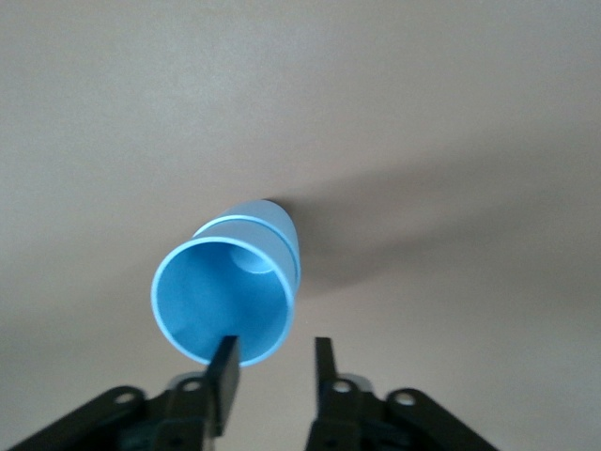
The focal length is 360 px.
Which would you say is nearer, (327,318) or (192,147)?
(192,147)

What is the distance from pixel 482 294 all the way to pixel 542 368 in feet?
0.369

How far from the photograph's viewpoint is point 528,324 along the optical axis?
1.188 ft

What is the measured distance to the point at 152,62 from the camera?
0.305 meters

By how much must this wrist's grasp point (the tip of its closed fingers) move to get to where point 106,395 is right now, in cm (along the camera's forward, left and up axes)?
(-5.4, 4.9, 0.8)

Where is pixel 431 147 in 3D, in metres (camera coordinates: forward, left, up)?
(0.317, -0.113, 0.069)

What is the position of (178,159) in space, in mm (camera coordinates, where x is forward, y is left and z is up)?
(327, 112, 61)

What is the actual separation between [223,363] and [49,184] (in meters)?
0.305

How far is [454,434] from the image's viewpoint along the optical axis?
0.307 ft

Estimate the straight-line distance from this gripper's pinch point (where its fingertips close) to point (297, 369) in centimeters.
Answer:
24.1

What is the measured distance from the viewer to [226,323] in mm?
245

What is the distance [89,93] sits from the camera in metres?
0.314

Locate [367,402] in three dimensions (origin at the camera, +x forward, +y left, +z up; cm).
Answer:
(11.6, -2.1, -5.6)

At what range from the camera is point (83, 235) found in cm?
35.1

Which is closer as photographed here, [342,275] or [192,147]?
[192,147]

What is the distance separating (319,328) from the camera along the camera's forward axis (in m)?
0.371

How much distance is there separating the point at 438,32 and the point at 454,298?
0.788 ft

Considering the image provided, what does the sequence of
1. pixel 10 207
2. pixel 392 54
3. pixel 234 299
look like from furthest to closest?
pixel 10 207 → pixel 392 54 → pixel 234 299

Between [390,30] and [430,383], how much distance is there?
346 mm

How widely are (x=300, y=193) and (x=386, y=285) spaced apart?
0.404 feet

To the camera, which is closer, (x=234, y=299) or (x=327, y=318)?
(x=234, y=299)

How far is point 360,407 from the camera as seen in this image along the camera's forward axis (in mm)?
110

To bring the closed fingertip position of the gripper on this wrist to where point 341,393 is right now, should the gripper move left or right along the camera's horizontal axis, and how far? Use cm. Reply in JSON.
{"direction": "right", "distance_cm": 2.3}

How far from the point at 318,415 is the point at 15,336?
1.409 ft

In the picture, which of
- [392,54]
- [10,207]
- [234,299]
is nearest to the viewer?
[234,299]

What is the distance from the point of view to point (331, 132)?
31.7cm

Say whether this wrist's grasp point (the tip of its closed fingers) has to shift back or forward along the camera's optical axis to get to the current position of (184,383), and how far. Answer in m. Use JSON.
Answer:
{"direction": "back", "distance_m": 0.046}
